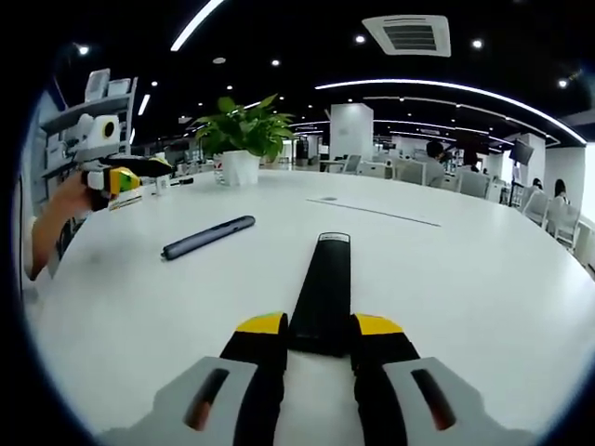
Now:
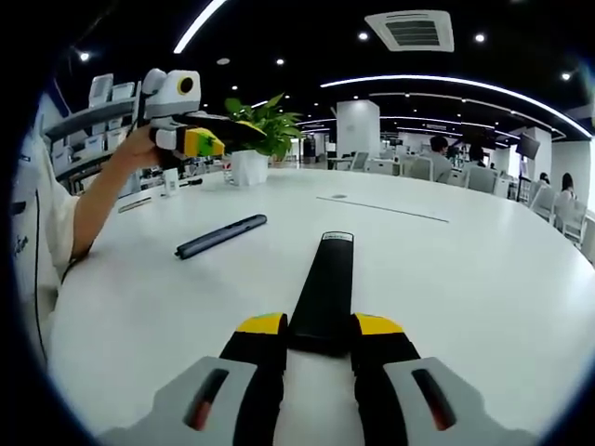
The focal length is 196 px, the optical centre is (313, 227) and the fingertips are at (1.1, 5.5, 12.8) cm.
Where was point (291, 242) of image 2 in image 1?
[283, 244]
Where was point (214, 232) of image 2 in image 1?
[201, 233]
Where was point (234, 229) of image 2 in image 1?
[222, 231]
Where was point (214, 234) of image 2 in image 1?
[201, 235]
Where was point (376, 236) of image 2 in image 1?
[370, 239]
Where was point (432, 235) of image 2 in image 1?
[426, 239]
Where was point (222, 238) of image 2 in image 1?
[209, 239]
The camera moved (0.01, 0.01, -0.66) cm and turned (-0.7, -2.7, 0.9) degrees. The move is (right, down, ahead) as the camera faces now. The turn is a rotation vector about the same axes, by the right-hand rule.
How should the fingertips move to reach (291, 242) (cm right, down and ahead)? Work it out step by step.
Match in image 1: (283, 244)
Lens distortion: small
Without the rotation = (283, 244) rotated by (0.7, 2.7, -0.9) degrees = (293, 242)
Disparity in x = 293 - 291 = 2 px, too small to triangulate
Depth by eye ~ 24.1 cm
Right of the camera = (x - centre x) * depth / focal length = (291 - 313) * 24.1 / 196 = -2.7 cm
Down from the camera = (y - centre y) * depth / focal length = (242 - 227) * 24.1 / 196 = 1.8 cm
From the fingertips = (right, down, depth) - fingertips = (-2.7, 1.8, 24.1) - (1.1, 5.5, 12.8) = (-3.8, -3.7, 11.3) cm
If I closed now, would that point be between the fingertips? no
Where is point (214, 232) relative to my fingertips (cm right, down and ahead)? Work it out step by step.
Match in image 1: (201, 233)
Lens distortion: too large to triangulate
Depth by eye ~ 24.0 cm
Right of the camera ~ -13.4 cm
Down from the camera ~ 0.7 cm
From the fingertips = (right, down, depth) - fingertips = (-13.4, 0.7, 24.0) - (1.1, 5.5, 12.8) = (-14.5, -4.8, 11.2) cm
If I closed now, would that point be between the fingertips? no
